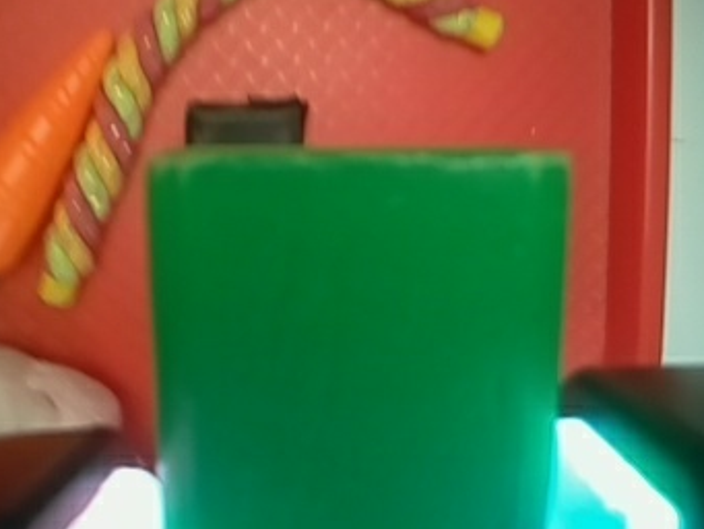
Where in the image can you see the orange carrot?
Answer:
column 23, row 170
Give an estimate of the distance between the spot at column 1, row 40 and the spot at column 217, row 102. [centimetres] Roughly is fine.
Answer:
Close to 8 cm.
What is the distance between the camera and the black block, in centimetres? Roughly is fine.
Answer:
Depth: 22 cm.
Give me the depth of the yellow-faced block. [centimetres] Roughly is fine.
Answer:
I can't spot any yellow-faced block.
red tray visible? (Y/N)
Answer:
Y
